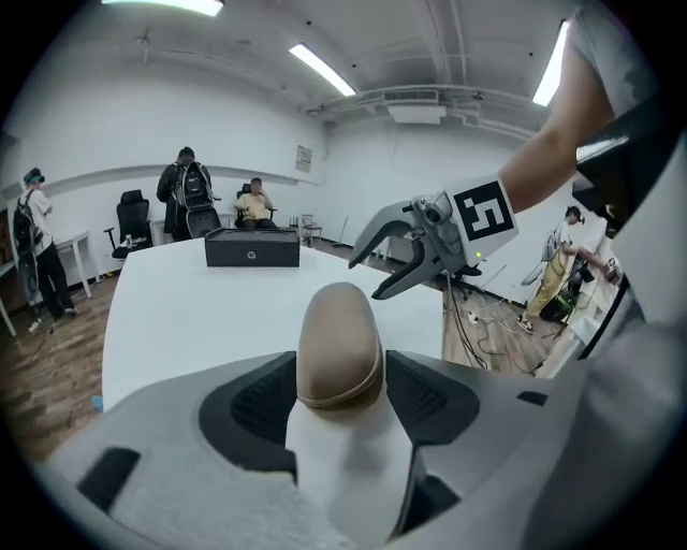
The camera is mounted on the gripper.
In the comparison between the spot at [290, 162] and the spot at [484, 337], the closer to the camera is the spot at [484, 337].
Along the camera's viewing axis, the spot at [284, 220] is 3.6 meters out.
The range from the camera to the spot at [276, 141] is 2.6 meters.
Measured point to point, the spot at [370, 200] and the spot at [293, 309] are 3.7 meters apart.
Going straight from the spot at [485, 207] to the spot at [276, 141] covers 3.9 meters.
The spot at [293, 309] has a depth from the camera of 0.3 meters.
The spot at [370, 200] has a depth from the camera of 3.5 meters.
